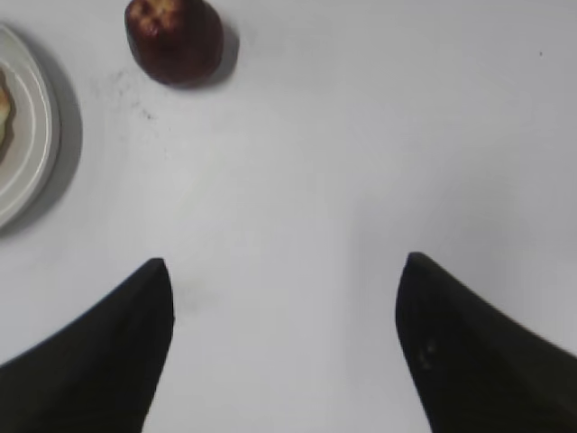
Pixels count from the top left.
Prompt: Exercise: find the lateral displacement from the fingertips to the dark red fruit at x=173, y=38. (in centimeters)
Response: left by 7.1 cm

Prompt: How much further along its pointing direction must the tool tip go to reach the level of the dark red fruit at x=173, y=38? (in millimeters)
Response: approximately 220 mm

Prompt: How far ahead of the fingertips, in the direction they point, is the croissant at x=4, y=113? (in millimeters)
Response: approximately 259 mm

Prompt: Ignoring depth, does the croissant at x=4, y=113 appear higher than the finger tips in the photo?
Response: yes

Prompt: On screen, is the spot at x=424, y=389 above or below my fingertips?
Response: below

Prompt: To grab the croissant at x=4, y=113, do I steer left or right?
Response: left

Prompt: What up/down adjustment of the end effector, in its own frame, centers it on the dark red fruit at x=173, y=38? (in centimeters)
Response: up by 4.8 cm

